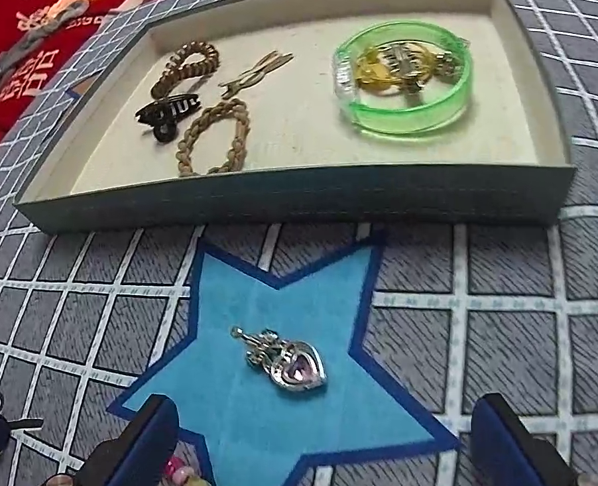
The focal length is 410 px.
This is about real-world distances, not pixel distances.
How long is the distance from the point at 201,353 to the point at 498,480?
0.384ft

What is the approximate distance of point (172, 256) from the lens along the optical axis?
18.9 centimetres

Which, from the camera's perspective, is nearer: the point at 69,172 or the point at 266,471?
the point at 266,471

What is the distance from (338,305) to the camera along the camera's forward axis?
0.493 feet

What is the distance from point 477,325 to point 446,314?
0.012m

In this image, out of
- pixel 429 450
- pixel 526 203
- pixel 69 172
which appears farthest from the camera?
pixel 69 172

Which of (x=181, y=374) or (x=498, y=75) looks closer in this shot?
(x=181, y=374)

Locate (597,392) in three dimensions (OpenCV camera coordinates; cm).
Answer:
(10.0, 4.7, 10.3)

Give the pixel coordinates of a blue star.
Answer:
(268, 422)

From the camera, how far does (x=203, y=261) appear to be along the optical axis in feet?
0.595

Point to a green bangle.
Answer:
(404, 80)

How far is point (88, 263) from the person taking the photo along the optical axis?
20.6 centimetres

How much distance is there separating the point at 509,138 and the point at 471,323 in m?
0.098

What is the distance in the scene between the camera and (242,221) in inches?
7.23

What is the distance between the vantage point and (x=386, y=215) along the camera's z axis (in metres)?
0.160

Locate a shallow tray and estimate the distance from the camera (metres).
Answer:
(308, 203), 0.162 metres

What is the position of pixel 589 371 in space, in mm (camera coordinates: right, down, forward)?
(99, 41, 108)

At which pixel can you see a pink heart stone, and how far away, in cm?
[292,365], 13.7 cm

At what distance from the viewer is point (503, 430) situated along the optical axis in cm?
8.5

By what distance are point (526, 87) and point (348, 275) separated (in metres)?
0.138

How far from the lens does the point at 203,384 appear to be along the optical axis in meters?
0.147
